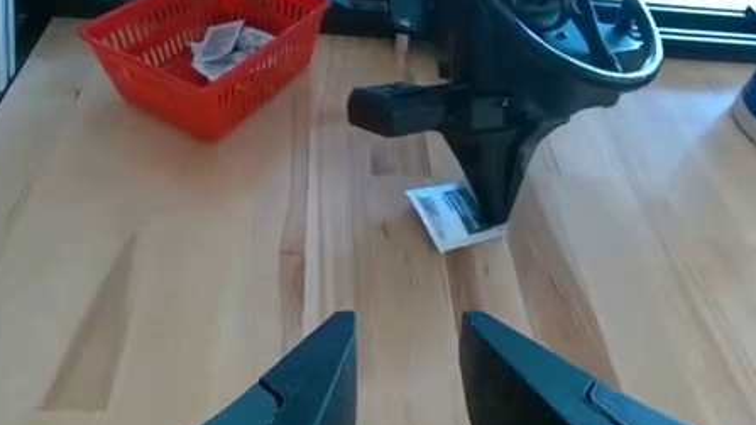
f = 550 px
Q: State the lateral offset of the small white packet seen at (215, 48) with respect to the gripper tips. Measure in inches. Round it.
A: left: 5
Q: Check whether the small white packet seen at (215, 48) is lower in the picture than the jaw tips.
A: no
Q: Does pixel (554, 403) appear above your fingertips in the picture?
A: no
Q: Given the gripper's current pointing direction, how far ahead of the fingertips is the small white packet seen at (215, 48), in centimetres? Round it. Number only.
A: 37
